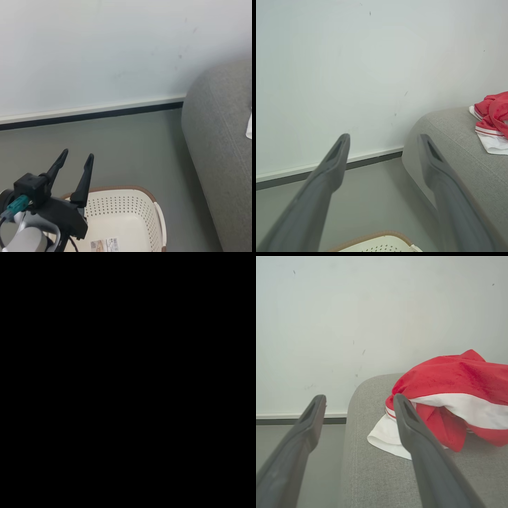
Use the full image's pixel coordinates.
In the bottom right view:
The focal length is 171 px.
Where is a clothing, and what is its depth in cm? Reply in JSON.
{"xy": [466, 396], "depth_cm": 21.4}
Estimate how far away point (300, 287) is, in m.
0.476
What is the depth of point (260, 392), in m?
0.688
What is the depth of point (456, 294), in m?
0.470
